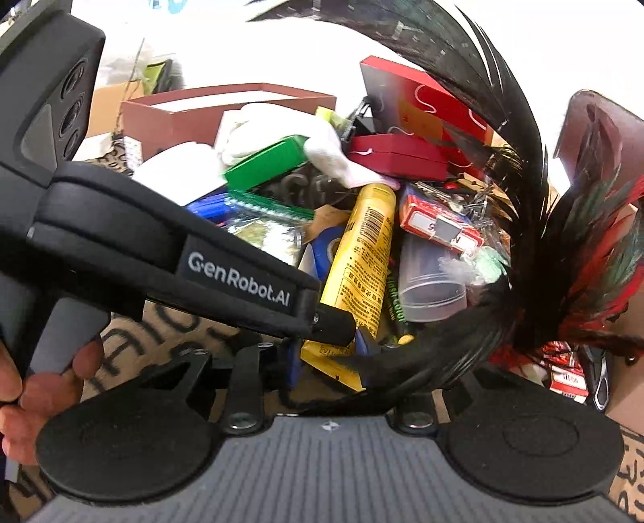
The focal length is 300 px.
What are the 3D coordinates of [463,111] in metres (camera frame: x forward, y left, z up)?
(0.204, -0.108, 0.120)

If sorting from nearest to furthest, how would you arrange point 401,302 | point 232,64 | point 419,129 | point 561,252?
point 561,252 < point 401,302 < point 419,129 < point 232,64

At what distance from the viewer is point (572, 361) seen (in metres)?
0.168

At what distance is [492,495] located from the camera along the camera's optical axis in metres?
0.033

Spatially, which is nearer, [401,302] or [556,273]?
[556,273]

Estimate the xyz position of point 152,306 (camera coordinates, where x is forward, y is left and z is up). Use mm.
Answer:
(181, 122, -31)

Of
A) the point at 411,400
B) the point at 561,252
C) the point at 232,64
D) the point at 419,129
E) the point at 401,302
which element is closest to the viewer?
the point at 411,400

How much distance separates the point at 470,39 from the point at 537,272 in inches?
3.56

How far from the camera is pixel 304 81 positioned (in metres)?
0.524

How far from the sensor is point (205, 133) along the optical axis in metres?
0.278

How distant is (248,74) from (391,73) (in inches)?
20.38

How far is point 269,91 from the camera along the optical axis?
0.497m

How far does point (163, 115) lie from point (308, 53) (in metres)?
0.374

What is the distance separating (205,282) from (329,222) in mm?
199

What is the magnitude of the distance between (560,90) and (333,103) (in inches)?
13.96

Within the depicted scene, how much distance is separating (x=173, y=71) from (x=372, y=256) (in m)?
0.967

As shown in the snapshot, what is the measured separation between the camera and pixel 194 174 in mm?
206

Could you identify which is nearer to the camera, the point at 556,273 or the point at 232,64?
the point at 556,273

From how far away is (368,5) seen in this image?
66mm

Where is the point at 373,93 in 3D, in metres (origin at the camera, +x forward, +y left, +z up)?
(0.269, -0.045, 0.169)

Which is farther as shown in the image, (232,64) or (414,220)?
(232,64)

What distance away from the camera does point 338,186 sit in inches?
9.38

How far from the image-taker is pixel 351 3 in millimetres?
67
